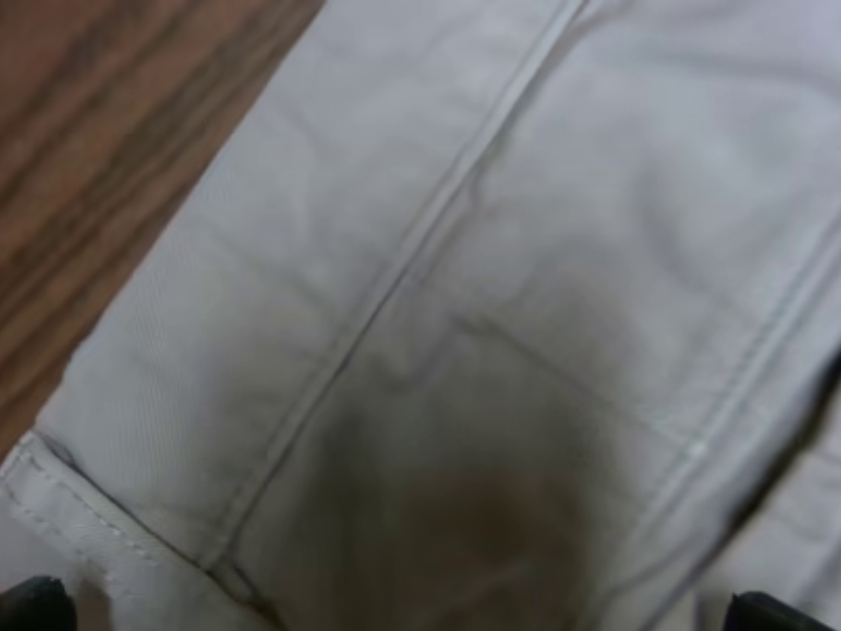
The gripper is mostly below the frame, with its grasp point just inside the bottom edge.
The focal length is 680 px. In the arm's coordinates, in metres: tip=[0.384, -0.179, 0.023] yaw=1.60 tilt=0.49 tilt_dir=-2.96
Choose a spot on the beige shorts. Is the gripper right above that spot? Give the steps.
Beige shorts: pixel (422, 502)
Spot straight below the gripper: (412, 560)
Gap right in the image ≈ 0.001 m
Gap up in the image ≈ 0.011 m
Image right, in the arm's axes = (cos(yaw), sin(yaw)) = (cos(1.60), sin(1.60)) = (-0.029, 1.000)
Image up, in the arm's axes = (-sin(yaw), cos(yaw)) = (-1.000, -0.029)
Move = gap right · image right + gap up · image up = 0.001 · (-0.029, 1.000) + 0.011 · (-1.000, -0.029) = (-0.011, 0.001) m
New position = tip + move = (0.384, -0.179) + (-0.011, 0.001) = (0.373, -0.178) m
Length of the move = √((-0.011)² + 0.001²) = 0.011 m
Lined up (within 0.02 m)? 0.011 < 0.02, so yes
